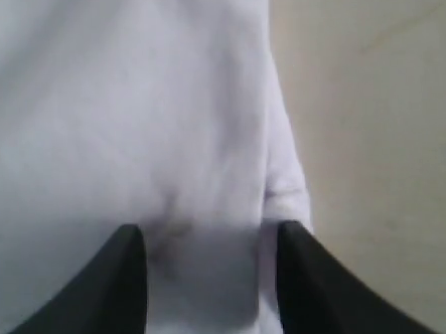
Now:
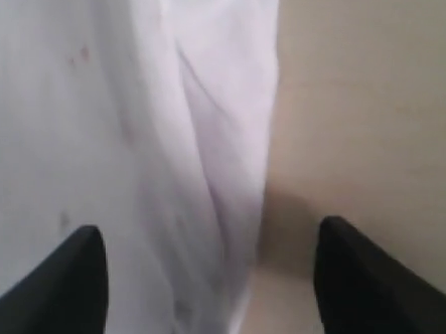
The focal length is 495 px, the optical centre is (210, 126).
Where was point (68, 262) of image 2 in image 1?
on the gripper
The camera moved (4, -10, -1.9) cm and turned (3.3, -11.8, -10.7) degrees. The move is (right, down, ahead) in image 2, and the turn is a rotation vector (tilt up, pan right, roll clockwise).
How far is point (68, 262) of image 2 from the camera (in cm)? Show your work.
Match in image 1: it moves with the camera, so can't triangulate
Estimated depth ~ 9.8 cm
